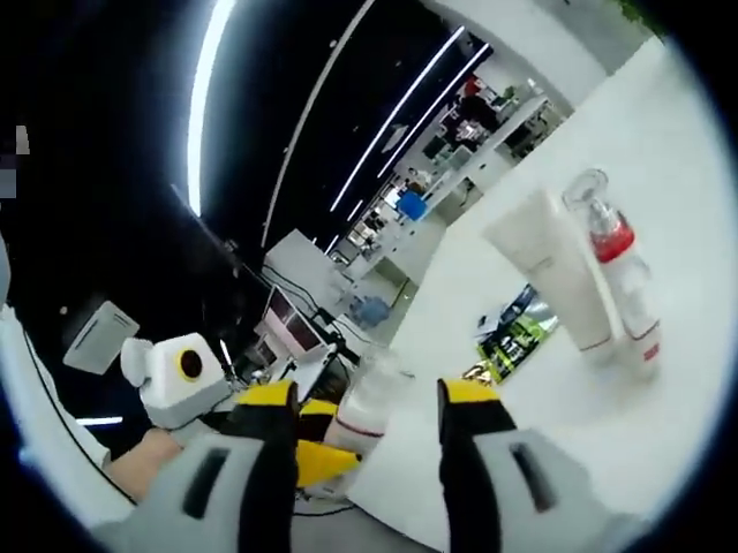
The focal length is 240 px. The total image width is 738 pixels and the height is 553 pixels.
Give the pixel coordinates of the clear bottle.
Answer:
(367, 406)

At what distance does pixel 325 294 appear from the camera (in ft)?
15.412

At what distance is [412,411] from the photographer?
0.366 metres

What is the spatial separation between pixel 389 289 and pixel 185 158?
3.436m

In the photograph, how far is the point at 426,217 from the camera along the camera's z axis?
2761mm

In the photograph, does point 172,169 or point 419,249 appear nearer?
point 172,169

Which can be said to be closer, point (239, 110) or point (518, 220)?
point (518, 220)

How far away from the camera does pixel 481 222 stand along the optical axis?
76.5 cm

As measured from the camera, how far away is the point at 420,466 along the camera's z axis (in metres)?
0.244

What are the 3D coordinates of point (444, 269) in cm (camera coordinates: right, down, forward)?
(25.7, -2.1, 78.1)

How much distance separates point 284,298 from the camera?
2.172 ft

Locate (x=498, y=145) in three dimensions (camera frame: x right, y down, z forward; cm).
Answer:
(126.9, -125.4, 184.4)

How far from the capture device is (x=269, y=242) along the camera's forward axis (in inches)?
185.60

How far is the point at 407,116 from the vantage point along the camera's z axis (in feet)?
15.739

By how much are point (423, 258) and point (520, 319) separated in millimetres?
2668

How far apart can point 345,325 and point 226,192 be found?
2.251 m

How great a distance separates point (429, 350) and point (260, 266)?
492.0 centimetres
